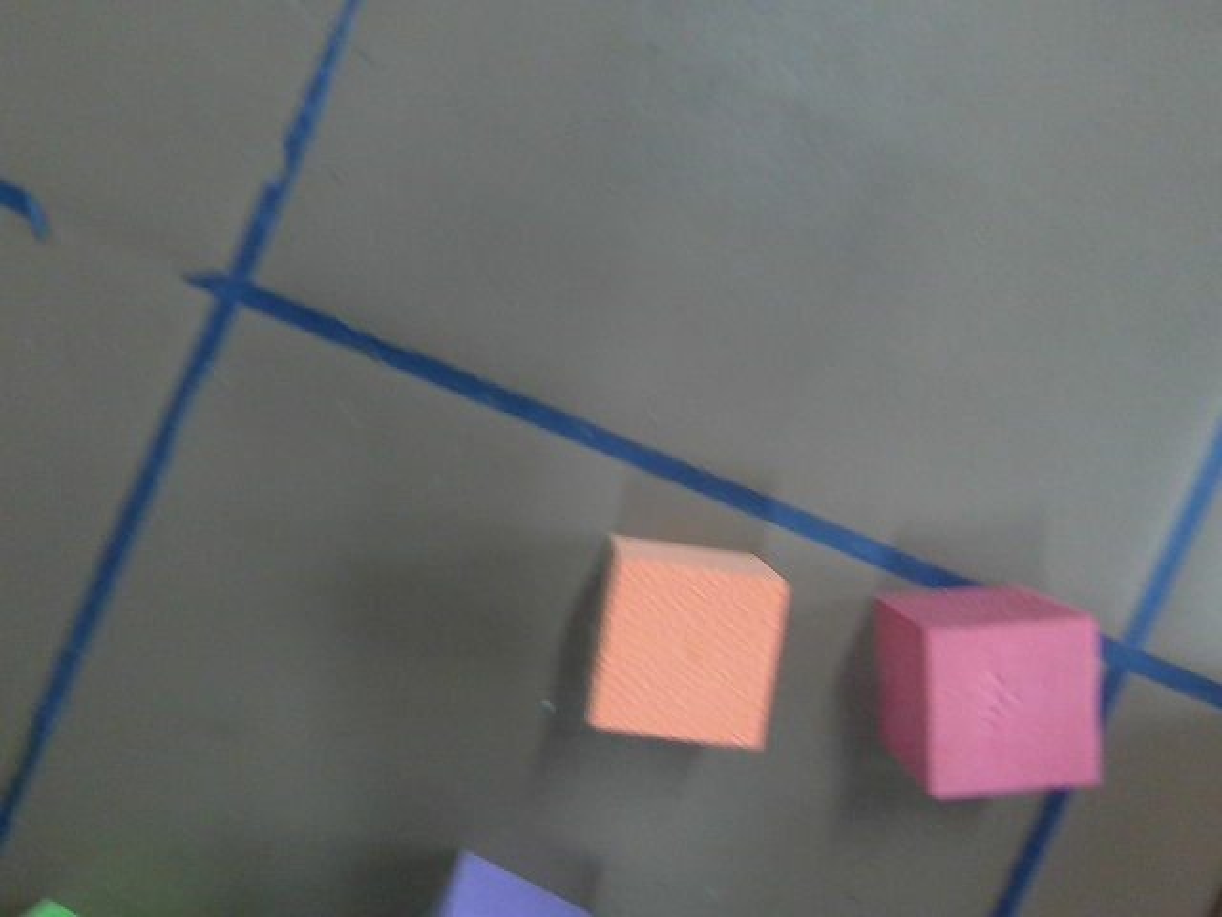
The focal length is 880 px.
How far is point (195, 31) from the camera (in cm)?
34.8
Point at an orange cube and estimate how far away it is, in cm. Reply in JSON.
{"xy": [694, 616], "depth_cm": 30.3}
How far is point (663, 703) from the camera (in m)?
0.30
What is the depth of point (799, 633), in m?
0.36
